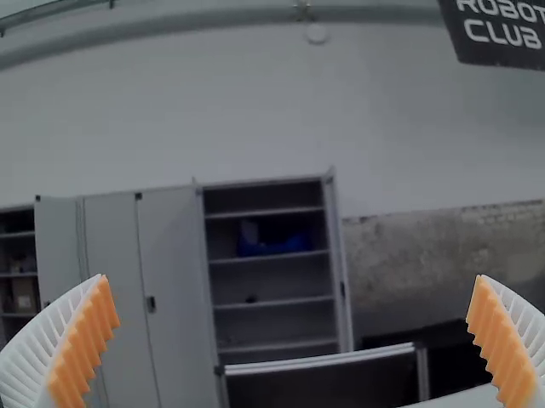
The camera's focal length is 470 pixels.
How much farther the spot at x=279, y=150 is than the spot at x=405, y=354 from the camera: 2.34 m.
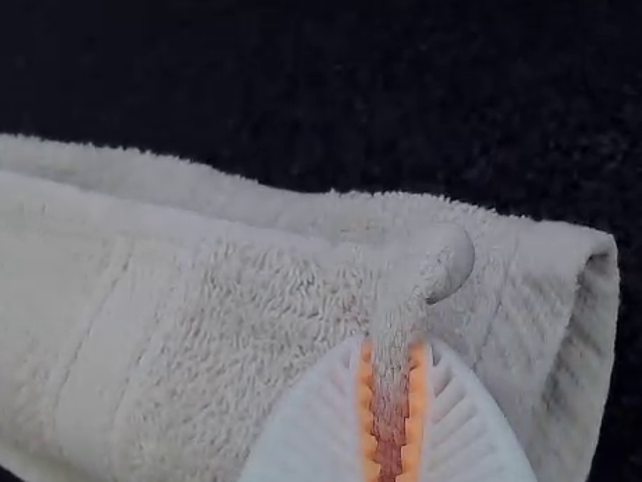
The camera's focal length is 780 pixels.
How much farther the spot at x=372, y=81 is than the spot at x=598, y=96 from the camera: 0.03 m.
